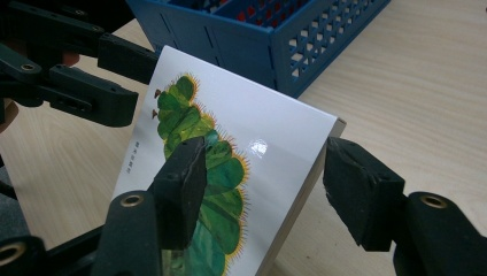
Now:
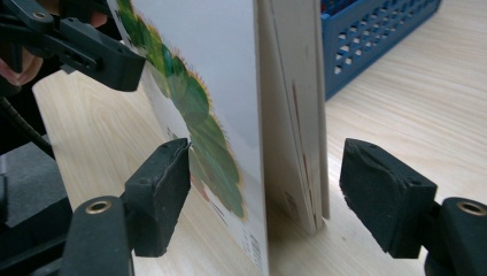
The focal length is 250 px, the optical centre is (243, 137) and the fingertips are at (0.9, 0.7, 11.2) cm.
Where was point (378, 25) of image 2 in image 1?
[330, 26]
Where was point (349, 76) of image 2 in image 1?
[308, 79]
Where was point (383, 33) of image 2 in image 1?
[337, 32]
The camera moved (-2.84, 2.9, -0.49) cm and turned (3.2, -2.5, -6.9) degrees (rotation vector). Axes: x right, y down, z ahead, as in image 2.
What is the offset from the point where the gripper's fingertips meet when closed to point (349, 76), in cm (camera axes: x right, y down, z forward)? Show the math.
Same point in image 1: (308, 79)
Lens distortion: small
Without the rotation = (308, 79) rotated by (-3.2, 2.5, 6.9) degrees = (325, 102)
Shift in y = 102 - 76 = 26 px
Pixels from centre = 102 - 137 = -35 px
Depth = (focal length * move down - pixels from centre * move ahead) / shift = (250 * 2.9 - (-35) * (-0.49)) / 26 = (725 - 17.15) / 26 = 707.85 / 26 = 27.2 cm
Right of the camera: about 11.7 cm
Down from the camera: about -6.7 cm
Offset = (right, down, depth) - fingertips = (11.7, -6.7, 27.2) - (0.9, 0.7, 11.2) = (10.8, -7.4, 16.0) cm
Between the fingers? no
